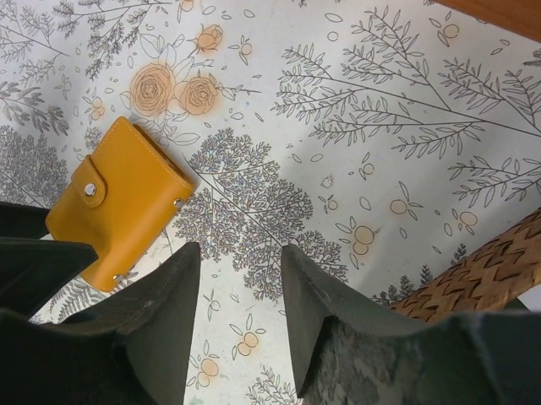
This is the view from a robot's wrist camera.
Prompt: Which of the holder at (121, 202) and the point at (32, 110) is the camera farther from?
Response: The point at (32, 110)

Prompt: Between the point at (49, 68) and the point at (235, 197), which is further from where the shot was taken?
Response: The point at (49, 68)

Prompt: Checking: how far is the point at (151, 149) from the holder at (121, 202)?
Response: 4.2 cm

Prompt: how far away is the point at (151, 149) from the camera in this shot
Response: 23.7 cm

